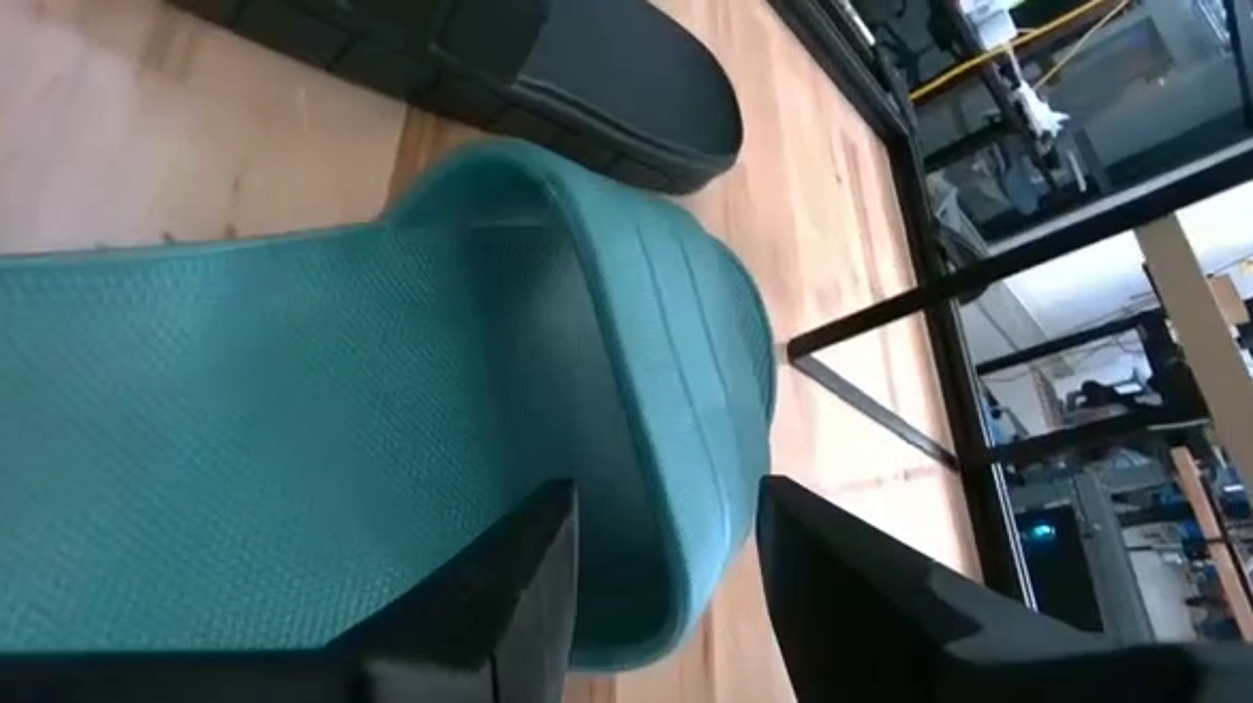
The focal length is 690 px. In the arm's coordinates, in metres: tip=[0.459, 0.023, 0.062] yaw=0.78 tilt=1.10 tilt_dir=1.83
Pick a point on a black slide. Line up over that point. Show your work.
Black slide: at (582, 75)
Going straight down, the gripper lands at: (433, 581)
Gap right in the image ≈ 0.011 m
Gap up in the image ≈ 0.156 m
Image right, in the arm's axes = (cos(yaw), sin(yaw)) = (cos(0.78), sin(0.78)) = (0.711, 0.703)
Image up, in the arm's axes = (-sin(yaw), cos(yaw)) = (-0.703, 0.711)
Move = gap right × image right + gap up × image up = 0.011 × (0.711, 0.703) + 0.156 × (-0.703, 0.711) = (-0.102, 0.119) m
Goal = tip + move = (0.459, 0.023) + (-0.102, 0.119) = (0.357, 0.142) m
Length of the move = √((-0.102)² + 0.119²) = 0.157 m
Lined up to begin with (within 0.02 m)? 0.157 ≥ 0.02, so no
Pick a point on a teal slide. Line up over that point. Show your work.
Teal slide: at (236, 424)
Going straight down, the gripper lands at: (433, 581)
Gap right in the image ≈ -0.052 m
Gap up in the image ≈ 0.013 m
Image right, in the arm's axes = (cos(yaw), sin(yaw)) = (cos(0.78), sin(0.78)) = (0.711, 0.703)
Image up, in the arm's axes = (-sin(yaw), cos(yaw)) = (-0.703, 0.711)
Move = gap right × image right + gap up × image up = -0.052 × (0.711, 0.703) + 0.013 × (-0.703, 0.711) = (-0.046, -0.027) m
Goal = tip + move = (0.459, 0.023) + (-0.046, -0.027) = (0.413, -0.004) m
Length of the move = √((-0.046)² + (-0.027)²) = 0.053 m
Lined up to begin with (within 0.02 m)? 0.053 ≥ 0.02, so no
